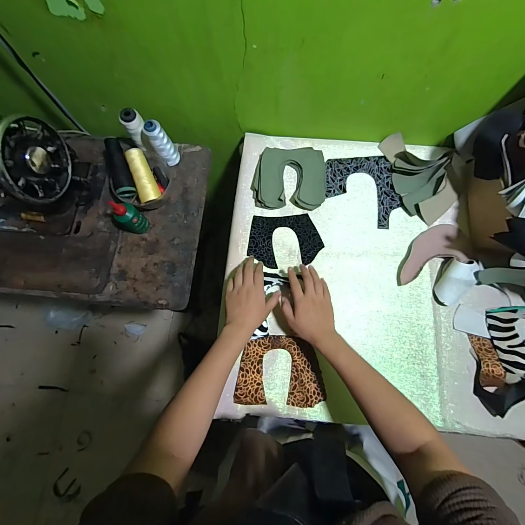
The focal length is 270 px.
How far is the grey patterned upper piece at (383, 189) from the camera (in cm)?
61.9
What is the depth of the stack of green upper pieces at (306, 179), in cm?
61.3
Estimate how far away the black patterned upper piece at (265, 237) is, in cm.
59.7
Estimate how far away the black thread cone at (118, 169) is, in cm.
56.2
